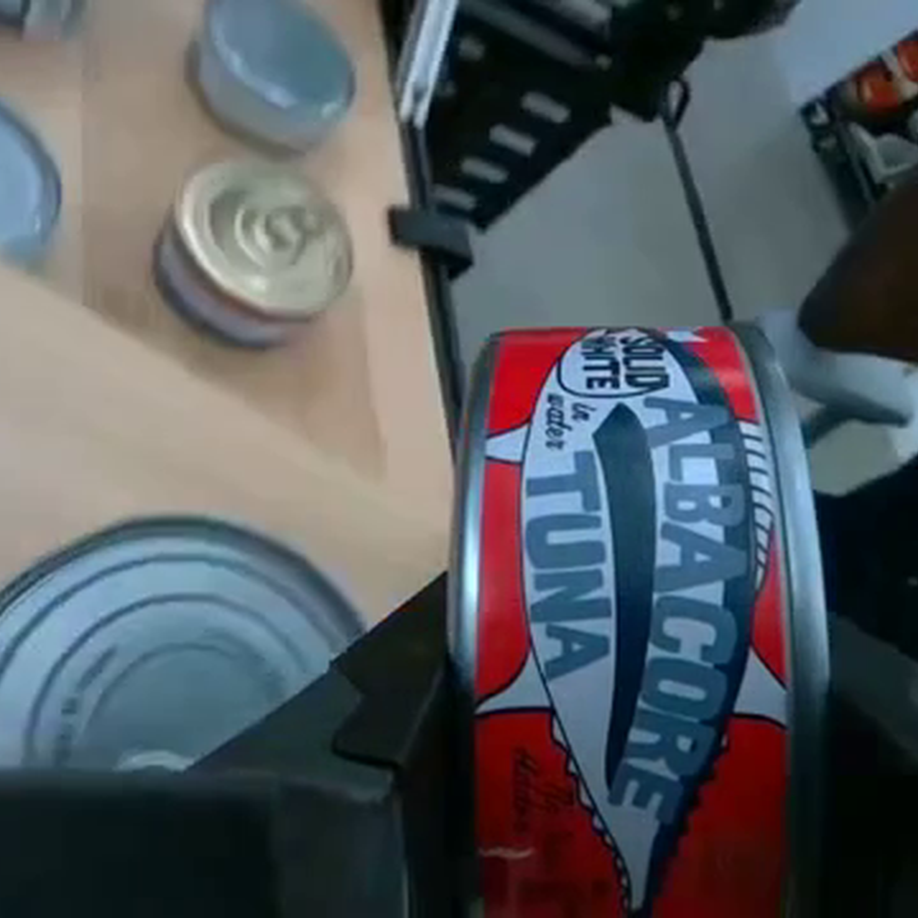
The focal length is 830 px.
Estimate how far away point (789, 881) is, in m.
0.073
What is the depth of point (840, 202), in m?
3.710
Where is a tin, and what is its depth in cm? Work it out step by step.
Position in the image: (638, 608)
Endpoints: (450, 623), (824, 623)
Size in the image = 824 - 450 = 374 px
Physical size ≈ 3.4 cm
Distance = focal length × physical size / size in the image = 830 × 3.4 / 374 = 7.5 cm
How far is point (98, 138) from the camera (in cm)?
39.4
